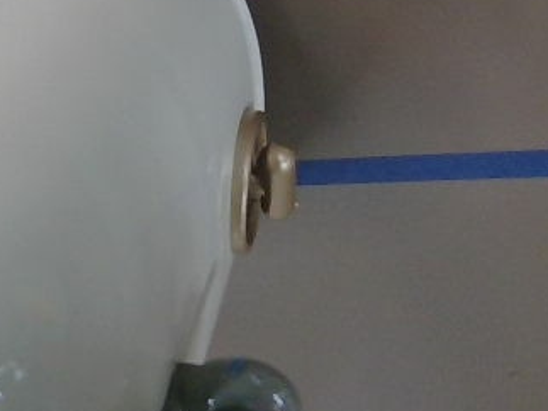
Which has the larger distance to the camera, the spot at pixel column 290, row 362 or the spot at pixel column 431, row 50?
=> The spot at pixel column 290, row 362
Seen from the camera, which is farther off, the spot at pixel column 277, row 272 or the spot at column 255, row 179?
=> The spot at pixel column 277, row 272
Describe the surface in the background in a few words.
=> A plain grey-brown surface
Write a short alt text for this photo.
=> Tan fitting on a white curved object
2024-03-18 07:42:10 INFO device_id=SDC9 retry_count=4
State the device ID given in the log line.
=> SDC9
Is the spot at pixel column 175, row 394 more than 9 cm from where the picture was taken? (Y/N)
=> Y
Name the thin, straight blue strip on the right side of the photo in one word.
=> Tape
